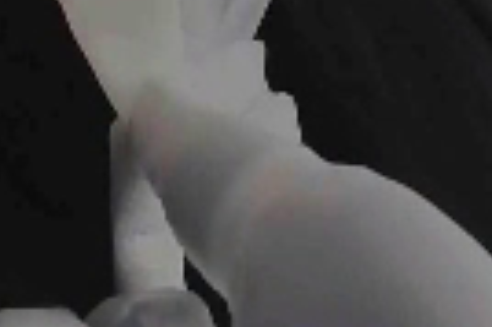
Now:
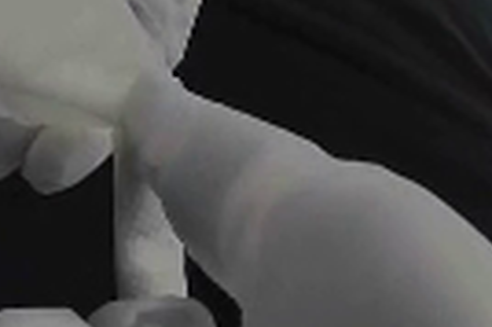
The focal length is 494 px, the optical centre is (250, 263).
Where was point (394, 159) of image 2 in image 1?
[477, 115]
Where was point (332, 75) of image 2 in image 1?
[442, 5]
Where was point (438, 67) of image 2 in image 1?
out of view
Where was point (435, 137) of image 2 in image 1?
out of view
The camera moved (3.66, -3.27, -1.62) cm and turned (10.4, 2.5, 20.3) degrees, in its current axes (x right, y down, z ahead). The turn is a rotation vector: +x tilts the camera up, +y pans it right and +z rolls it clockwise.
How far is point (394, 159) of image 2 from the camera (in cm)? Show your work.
Match in image 1: (477, 115)
Lens distortion: too large to triangulate
Depth: about 100.4 cm
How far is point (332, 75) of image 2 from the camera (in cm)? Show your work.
Match in image 1: (442, 5)
Lens distortion: too large to triangulate
Depth: about 101.9 cm
